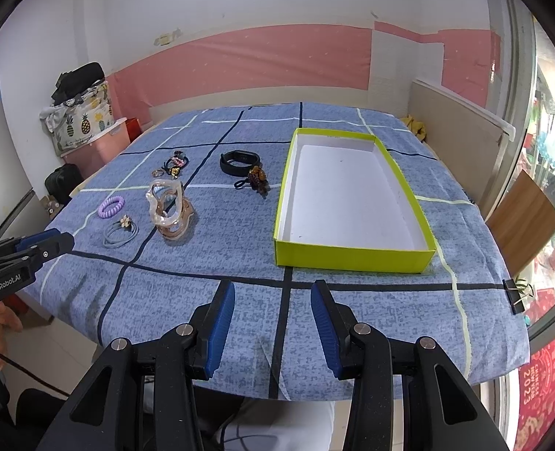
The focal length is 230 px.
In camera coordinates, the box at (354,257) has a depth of 17.8 centimetres.
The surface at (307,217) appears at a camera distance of 24.8 centimetres.
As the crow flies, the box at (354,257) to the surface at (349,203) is 10.5 centimetres.
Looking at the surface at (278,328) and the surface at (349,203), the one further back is the surface at (349,203).
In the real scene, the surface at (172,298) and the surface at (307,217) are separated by 16.0 centimetres, point to point.
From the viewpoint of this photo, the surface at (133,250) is 21.6 centimetres away.
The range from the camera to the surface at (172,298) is 17.0 centimetres.
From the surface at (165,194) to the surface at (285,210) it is 15.3 centimetres.
